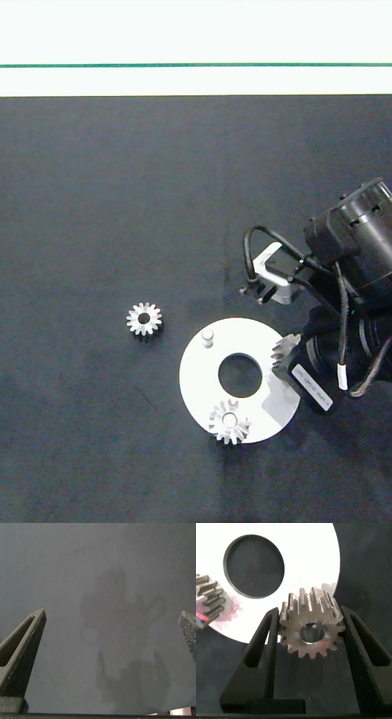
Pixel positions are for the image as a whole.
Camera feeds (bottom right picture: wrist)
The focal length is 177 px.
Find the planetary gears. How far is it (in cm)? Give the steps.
Pixel: (311, 630)
Endpoints: (310, 656), (315, 588)
Size in the image = √((315 − 310)² + (656 − 588)²) = 68 px
True size ≈ 4.6 cm
Depth = focal length × true size ÷ size in the image = 177 × 4.6 ÷ 68 = 12.0 cm
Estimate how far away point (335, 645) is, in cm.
11.3
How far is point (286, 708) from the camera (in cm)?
5.8
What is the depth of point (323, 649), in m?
0.113
